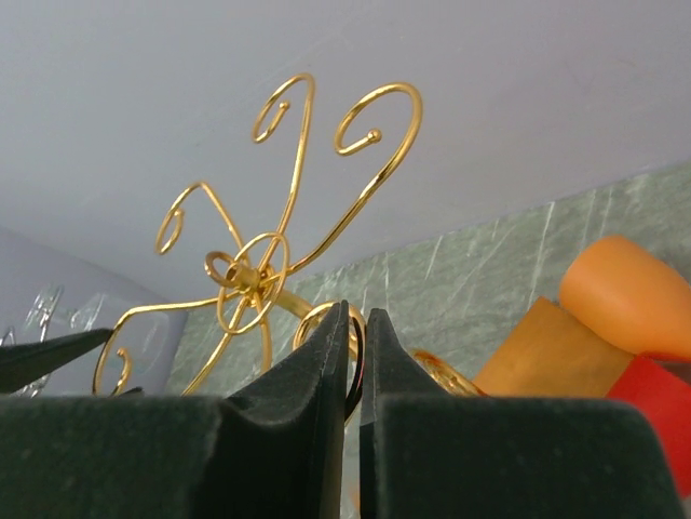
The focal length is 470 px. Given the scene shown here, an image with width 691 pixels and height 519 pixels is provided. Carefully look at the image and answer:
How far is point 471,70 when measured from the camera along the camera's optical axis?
0.406 metres

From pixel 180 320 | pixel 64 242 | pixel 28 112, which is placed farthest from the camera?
pixel 180 320

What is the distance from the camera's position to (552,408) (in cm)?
3.2

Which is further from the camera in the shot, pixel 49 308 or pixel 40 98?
pixel 40 98

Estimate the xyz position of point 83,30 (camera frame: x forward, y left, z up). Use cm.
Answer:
(44.9, 24.3, 21.3)

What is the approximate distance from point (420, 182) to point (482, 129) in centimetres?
10.6

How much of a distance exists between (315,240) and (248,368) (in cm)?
24.9

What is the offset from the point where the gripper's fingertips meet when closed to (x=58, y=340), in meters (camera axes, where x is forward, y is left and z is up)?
(0.136, 0.172, -0.029)

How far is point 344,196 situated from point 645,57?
0.347m

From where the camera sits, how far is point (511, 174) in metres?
0.504

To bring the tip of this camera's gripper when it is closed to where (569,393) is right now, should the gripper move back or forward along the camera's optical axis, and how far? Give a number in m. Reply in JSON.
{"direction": "forward", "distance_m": 0.247}

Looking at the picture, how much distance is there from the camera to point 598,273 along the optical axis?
0.375 meters

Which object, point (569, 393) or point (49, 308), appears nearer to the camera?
point (569, 393)

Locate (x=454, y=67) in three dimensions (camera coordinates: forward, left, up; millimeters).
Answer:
(406, -96, 169)

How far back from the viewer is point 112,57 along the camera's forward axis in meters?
0.473

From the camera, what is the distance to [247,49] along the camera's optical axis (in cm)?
43.3

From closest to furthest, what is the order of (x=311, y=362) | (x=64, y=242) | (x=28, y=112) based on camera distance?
(x=311, y=362) < (x=28, y=112) < (x=64, y=242)

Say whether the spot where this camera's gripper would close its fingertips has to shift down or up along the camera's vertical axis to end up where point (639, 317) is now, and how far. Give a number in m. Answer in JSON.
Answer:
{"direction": "down", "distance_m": 0.027}

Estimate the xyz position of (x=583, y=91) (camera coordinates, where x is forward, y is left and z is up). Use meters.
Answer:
(0.399, -0.211, 0.149)

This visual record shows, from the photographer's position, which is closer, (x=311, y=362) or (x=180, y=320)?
(x=311, y=362)

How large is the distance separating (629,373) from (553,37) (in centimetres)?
26.9

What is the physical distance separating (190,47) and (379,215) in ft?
0.957

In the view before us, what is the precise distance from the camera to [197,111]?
0.517 metres

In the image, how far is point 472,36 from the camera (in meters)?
0.378

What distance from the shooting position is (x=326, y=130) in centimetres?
50.3

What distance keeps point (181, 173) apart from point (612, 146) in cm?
50.6

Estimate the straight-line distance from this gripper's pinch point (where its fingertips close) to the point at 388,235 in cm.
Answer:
50.5
